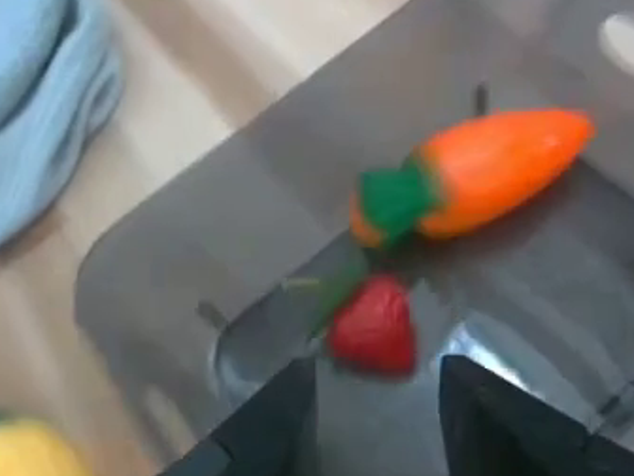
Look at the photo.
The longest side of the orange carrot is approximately 9.7 cm.
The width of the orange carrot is 3.7 cm.
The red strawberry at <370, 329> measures 3.0 cm across.
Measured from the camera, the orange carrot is 22.1 cm away.
